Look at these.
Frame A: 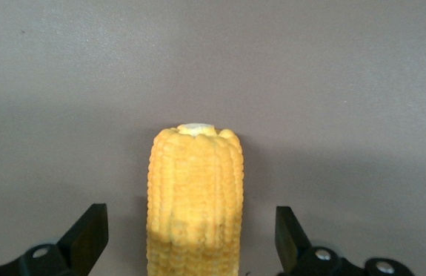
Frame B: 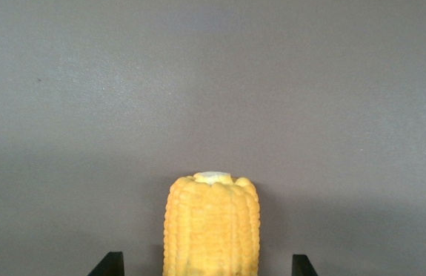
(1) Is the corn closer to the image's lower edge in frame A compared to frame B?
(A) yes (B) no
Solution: B
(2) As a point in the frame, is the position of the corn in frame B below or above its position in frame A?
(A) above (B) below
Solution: B
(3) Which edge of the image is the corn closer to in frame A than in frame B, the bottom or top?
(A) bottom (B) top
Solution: B
